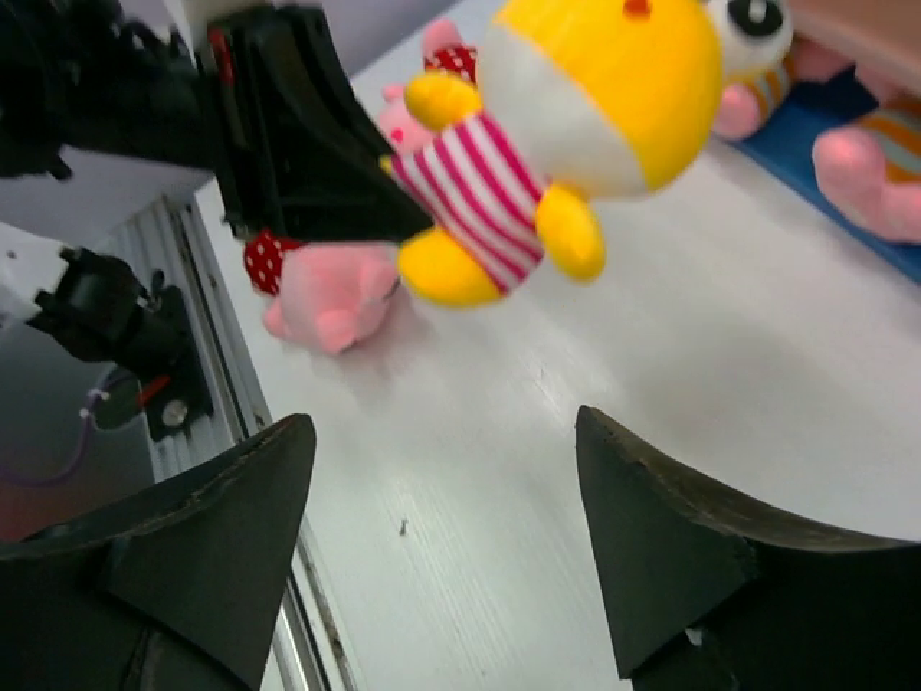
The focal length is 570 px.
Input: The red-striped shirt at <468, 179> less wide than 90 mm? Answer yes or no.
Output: yes
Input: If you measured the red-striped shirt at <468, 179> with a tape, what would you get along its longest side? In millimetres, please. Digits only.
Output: 73
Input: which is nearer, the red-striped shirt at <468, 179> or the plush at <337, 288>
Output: red-striped shirt
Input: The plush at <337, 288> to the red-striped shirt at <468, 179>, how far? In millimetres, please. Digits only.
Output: 236
